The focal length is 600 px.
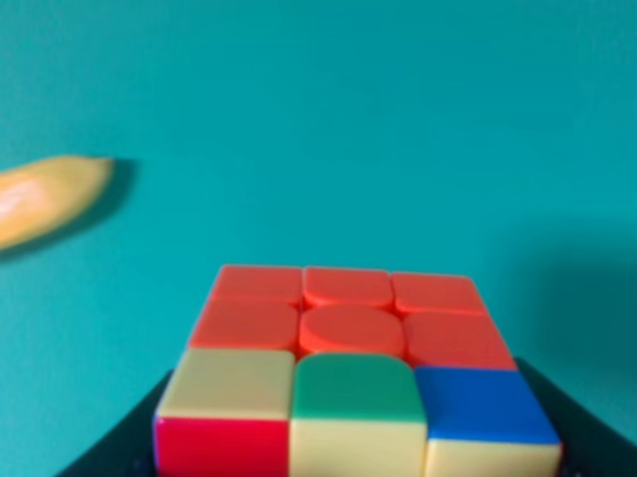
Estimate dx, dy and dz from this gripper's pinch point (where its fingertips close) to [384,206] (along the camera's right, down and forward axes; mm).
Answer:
(27, -47, 159)

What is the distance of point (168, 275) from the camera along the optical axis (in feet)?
0.975

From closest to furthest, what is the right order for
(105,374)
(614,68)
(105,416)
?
(105,416), (614,68), (105,374)

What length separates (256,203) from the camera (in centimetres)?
28.6

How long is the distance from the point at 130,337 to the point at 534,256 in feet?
0.654

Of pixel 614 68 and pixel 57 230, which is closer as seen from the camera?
pixel 614 68

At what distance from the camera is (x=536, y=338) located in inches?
10.99

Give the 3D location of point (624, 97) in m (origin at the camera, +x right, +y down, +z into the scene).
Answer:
(0.132, -0.062, 0.259)

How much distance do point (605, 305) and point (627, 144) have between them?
0.072m

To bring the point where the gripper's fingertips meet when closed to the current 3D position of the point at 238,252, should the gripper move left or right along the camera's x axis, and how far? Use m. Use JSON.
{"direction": "left", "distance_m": 0.043}

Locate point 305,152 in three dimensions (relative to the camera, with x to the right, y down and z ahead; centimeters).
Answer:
(-0.5, -4.2, 28.0)

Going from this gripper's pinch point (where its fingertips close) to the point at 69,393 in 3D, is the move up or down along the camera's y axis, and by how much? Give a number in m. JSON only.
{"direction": "down", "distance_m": 0.048}

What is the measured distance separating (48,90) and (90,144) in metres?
0.032

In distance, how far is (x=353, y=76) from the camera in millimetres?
272

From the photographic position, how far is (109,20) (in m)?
0.282

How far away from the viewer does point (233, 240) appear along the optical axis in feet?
0.953

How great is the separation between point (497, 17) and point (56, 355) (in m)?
0.267

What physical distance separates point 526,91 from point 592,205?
0.190ft

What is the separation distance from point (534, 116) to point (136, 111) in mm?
182

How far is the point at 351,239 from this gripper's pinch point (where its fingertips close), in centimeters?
16.7

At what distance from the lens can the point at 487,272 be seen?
0.278 m

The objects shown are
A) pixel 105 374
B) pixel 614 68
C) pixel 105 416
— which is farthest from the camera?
pixel 105 374

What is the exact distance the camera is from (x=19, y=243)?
0.303m

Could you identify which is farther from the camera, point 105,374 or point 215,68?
point 105,374

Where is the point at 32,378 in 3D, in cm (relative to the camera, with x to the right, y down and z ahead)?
(-14.8, 7.1, 31.5)

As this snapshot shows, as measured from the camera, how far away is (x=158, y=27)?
0.280 metres

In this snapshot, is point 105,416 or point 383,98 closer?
point 105,416
